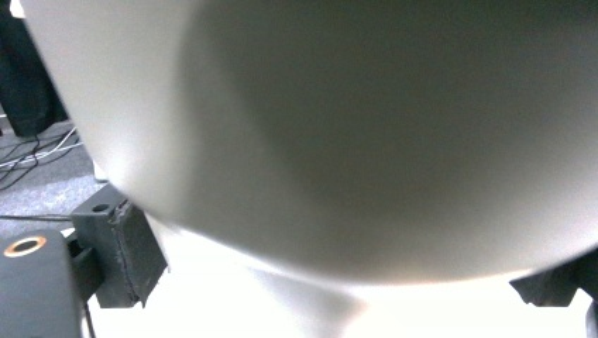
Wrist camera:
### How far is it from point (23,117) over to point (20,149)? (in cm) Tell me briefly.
From point (23,117) to point (20,149) it is 19cm.

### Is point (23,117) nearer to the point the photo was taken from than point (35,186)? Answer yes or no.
No

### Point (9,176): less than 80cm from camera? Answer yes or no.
No

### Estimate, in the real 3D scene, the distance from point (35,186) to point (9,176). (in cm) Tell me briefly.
The segment joining point (35,186) and point (9,176) has a length of 18cm.

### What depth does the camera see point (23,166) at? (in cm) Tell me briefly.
The distance from the camera to point (23,166) is 149cm.

